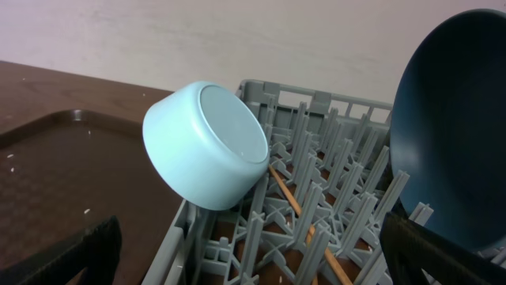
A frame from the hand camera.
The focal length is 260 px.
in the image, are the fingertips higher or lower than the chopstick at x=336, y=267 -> Higher.
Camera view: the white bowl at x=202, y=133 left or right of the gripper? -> Left.
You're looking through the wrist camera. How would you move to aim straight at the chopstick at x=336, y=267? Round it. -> Right: 8 centimeters, then down: 13 centimeters.
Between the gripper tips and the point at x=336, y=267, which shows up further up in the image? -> The gripper tips.
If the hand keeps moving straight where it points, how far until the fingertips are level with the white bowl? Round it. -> ~10 centimeters.
